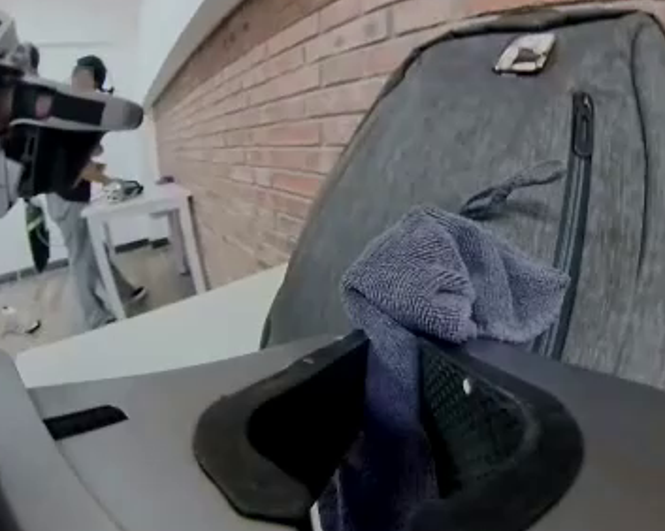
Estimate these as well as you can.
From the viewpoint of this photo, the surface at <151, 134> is 2624mm away.
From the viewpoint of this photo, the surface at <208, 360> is 364mm away.
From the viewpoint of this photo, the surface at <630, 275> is 83mm away.
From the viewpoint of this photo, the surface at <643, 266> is 81mm away.
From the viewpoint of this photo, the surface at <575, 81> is 106mm away.
